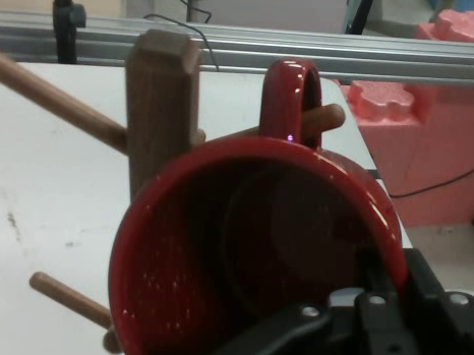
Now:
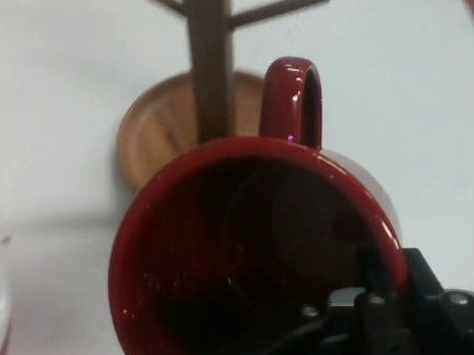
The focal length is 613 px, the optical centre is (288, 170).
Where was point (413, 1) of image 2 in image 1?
hidden
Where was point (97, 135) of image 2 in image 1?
out of view
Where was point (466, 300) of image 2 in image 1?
on the gripper
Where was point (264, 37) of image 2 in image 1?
hidden
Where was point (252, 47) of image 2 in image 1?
hidden
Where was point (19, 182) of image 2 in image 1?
out of view
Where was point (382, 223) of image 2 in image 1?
moved
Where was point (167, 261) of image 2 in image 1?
moved
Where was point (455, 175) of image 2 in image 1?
out of view
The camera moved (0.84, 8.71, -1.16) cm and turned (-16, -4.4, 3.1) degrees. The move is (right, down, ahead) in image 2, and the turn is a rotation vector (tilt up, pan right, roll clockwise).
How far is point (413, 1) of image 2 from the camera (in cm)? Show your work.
Match in image 1: hidden, so can't triangulate
Estimated depth ≈ 58.3 cm
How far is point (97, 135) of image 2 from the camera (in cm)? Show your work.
Match in image 1: out of view, so can't triangulate
Estimated depth ≈ 47.3 cm
